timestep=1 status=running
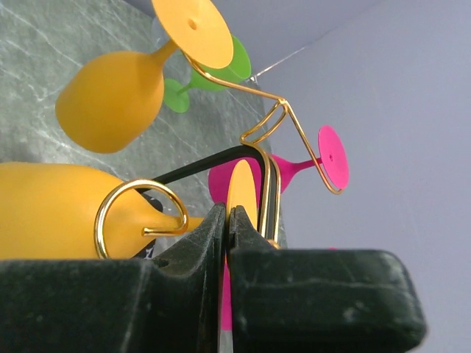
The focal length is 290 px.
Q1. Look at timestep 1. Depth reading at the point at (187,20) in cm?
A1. 21.1

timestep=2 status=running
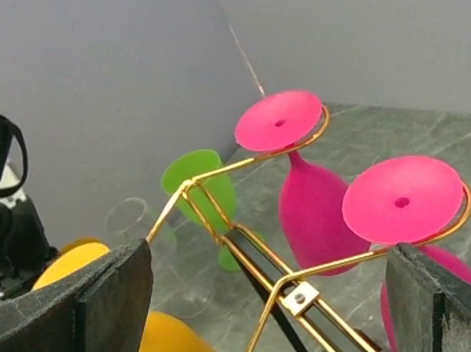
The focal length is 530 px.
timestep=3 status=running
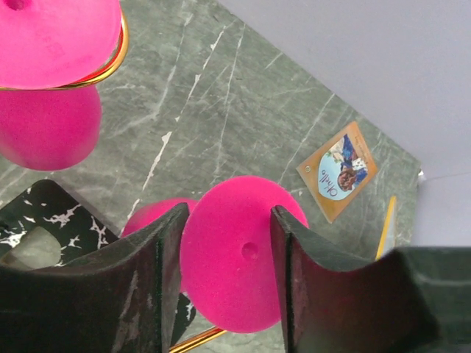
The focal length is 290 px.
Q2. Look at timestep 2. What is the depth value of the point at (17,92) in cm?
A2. 72.7

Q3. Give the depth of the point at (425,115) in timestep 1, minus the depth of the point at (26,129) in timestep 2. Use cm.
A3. -13.3

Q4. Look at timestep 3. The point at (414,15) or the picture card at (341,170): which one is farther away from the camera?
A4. picture card at (341,170)

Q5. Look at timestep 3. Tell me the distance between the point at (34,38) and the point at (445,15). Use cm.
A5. 51.5

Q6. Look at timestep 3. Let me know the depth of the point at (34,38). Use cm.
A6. 10.9

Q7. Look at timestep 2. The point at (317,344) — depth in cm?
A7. 60.7

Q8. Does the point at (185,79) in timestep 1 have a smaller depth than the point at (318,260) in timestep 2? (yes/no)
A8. No.

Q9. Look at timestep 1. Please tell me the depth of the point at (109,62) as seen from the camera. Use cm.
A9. 24.4

